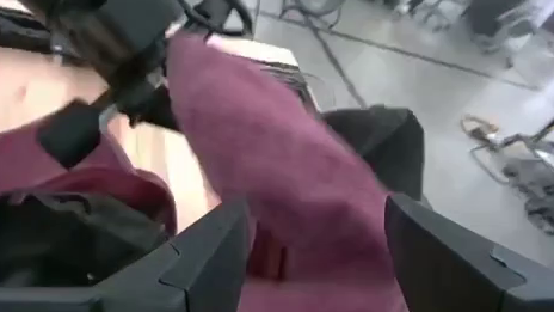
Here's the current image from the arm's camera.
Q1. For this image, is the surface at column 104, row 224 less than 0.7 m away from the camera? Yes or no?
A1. yes

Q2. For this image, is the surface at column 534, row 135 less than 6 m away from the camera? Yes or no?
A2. yes

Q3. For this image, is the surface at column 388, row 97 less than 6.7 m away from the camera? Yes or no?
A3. yes

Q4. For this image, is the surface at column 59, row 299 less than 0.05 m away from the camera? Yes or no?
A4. yes

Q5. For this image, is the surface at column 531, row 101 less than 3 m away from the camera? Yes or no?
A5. no

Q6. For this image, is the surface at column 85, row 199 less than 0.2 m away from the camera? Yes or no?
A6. no

